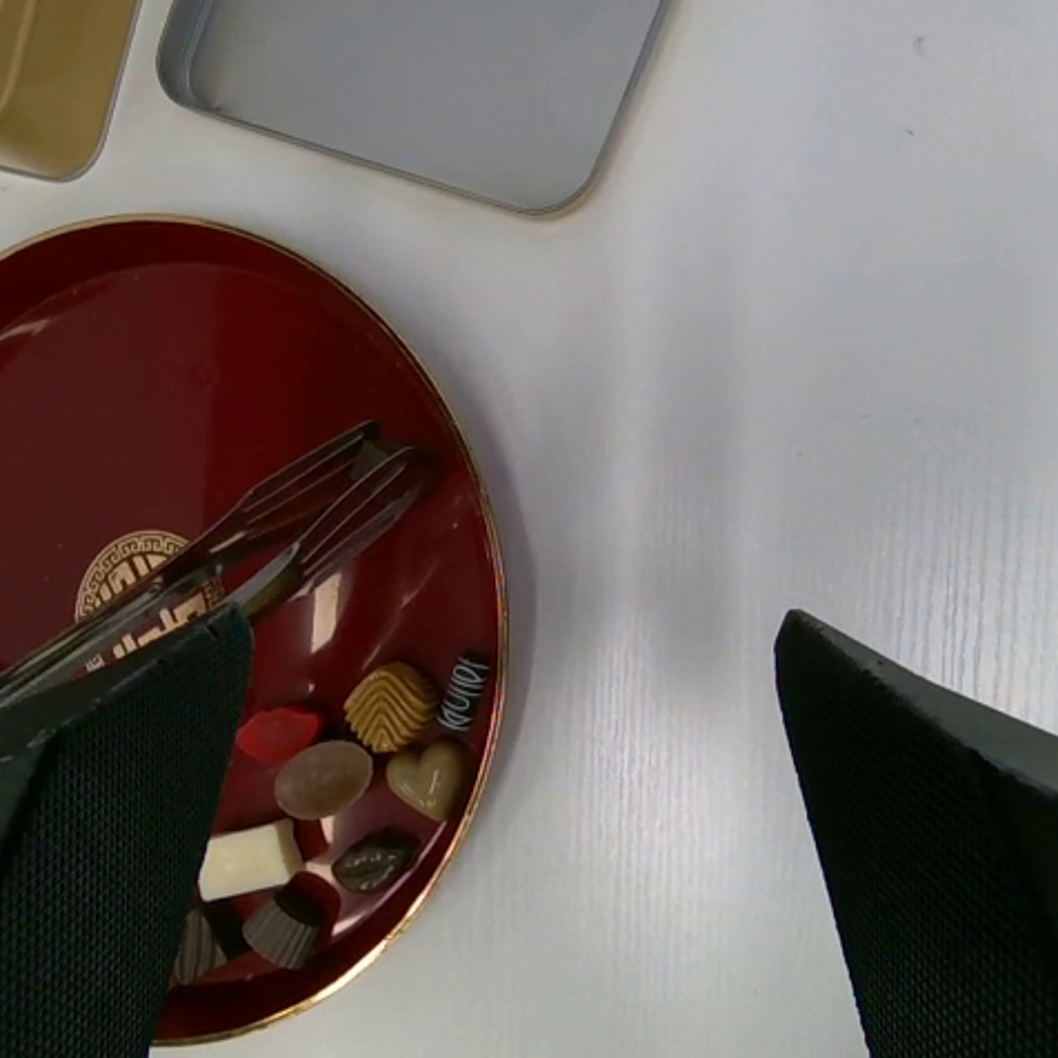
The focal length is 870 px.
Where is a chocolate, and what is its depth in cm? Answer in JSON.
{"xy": [381, 856], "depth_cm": 30.2}
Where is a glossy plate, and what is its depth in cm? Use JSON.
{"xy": [74, 412], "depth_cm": 35.1}
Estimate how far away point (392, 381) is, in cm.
31.5
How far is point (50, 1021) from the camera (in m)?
0.09
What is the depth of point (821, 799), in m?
0.13
